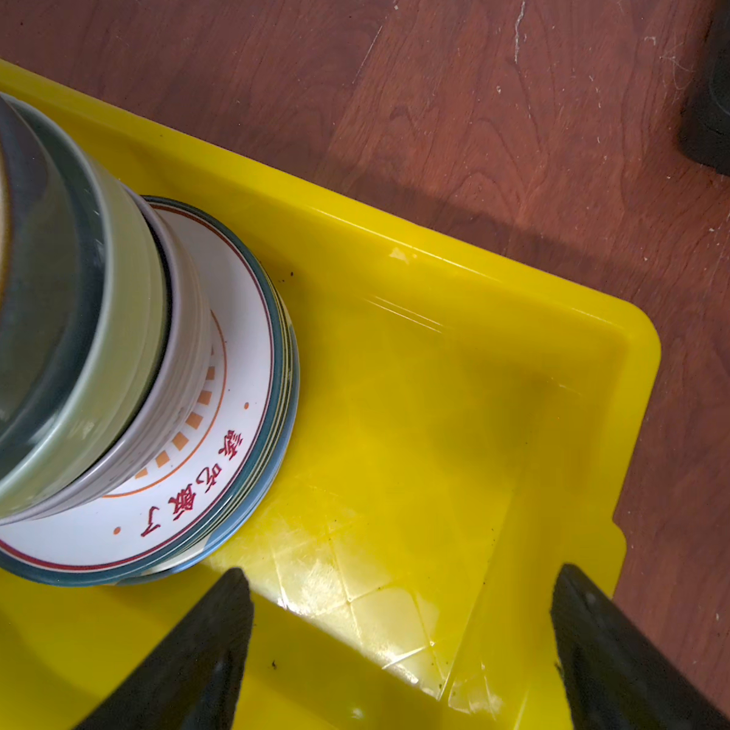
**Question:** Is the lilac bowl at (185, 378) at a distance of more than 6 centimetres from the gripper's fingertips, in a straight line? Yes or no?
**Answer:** yes

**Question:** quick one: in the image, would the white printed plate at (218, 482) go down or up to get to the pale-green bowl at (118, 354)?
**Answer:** up

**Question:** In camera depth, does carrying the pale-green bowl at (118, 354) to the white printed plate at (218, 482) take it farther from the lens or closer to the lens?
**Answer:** farther

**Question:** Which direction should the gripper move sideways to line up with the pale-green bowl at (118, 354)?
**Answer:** left

